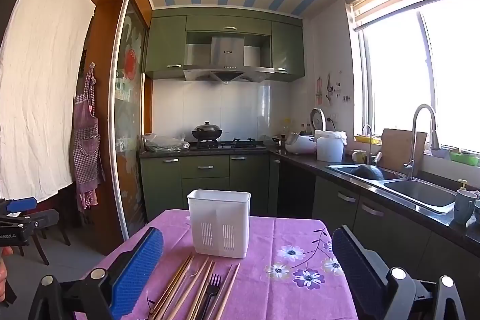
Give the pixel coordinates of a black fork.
(208, 294)
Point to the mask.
No mask visible.
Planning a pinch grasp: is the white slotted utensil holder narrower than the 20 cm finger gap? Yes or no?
Yes.
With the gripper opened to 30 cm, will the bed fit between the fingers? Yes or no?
Not in frame.
